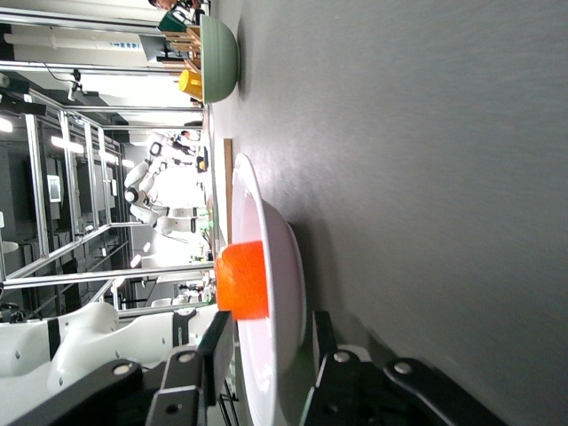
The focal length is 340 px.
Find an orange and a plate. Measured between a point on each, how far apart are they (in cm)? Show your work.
Orange: pixel (241, 279), depth: about 21.3 cm
Plate: pixel (284, 266), depth: about 18.9 cm
Difference across the image: about 2.9 cm
Depth difference = 21.3 - 18.9 = 2.4 cm
Straight-line distance = sqrt(difference across the image^2 + depth difference^2) = sqrt(2.9^2 + 2.4^2) = 3.8 cm
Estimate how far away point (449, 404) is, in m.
0.092
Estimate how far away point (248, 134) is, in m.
0.466
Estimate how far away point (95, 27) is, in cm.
133.7
